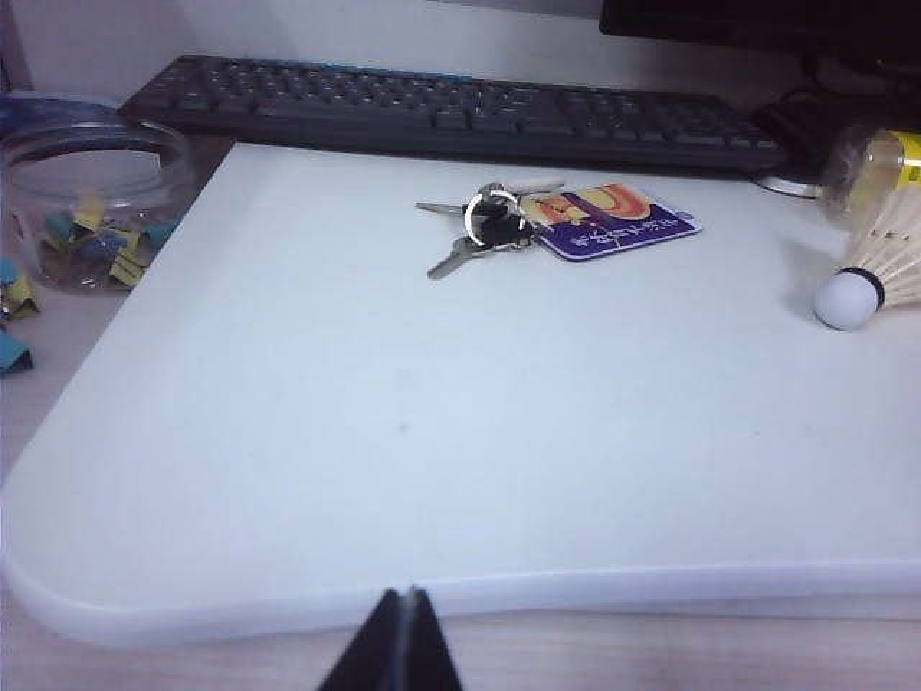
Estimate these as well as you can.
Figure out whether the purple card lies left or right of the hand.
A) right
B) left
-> A
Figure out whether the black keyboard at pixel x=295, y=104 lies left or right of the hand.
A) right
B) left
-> B
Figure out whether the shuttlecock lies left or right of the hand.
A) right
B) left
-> A
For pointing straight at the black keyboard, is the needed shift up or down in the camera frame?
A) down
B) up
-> B
